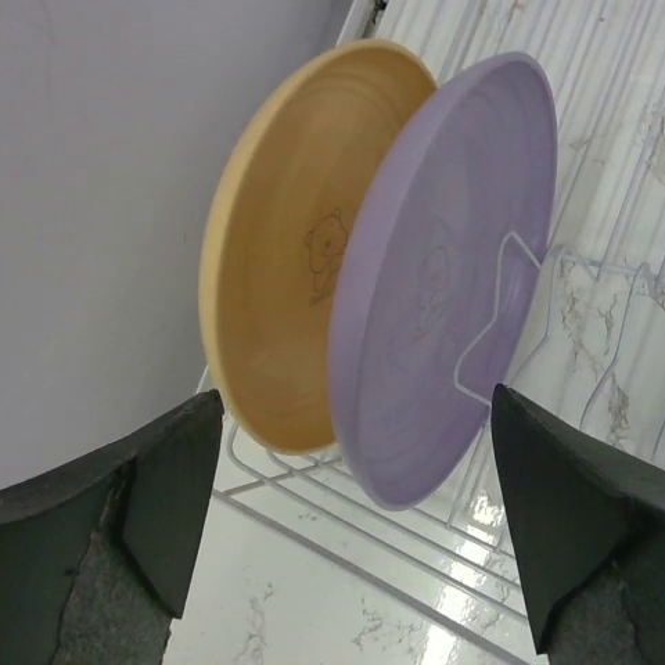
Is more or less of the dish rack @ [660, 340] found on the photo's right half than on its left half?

More.

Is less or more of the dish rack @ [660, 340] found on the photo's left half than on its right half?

Less.

